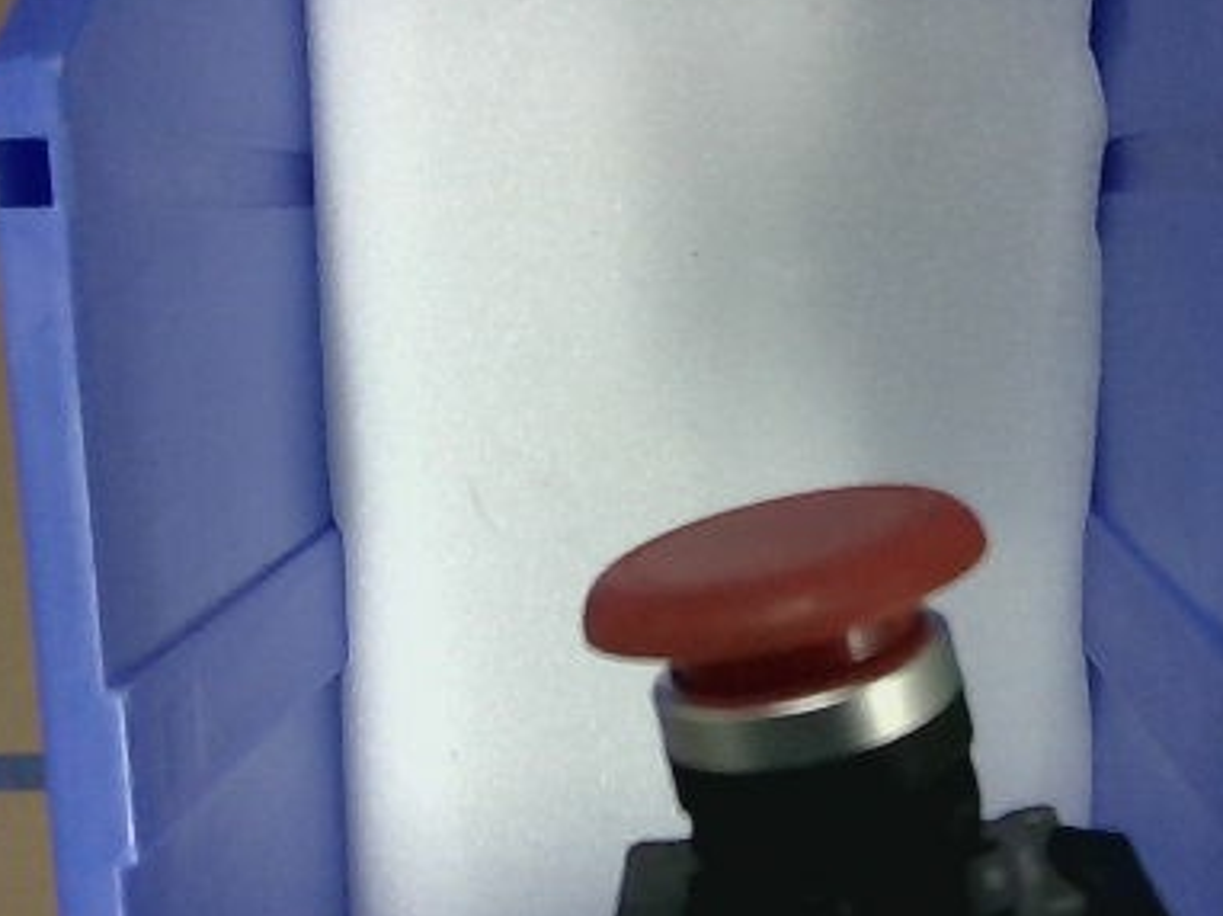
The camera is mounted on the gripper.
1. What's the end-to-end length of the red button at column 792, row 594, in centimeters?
About 4.1 cm, I think.
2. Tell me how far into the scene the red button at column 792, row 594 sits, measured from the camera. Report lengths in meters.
It's roughly 0.141 m from the lens.
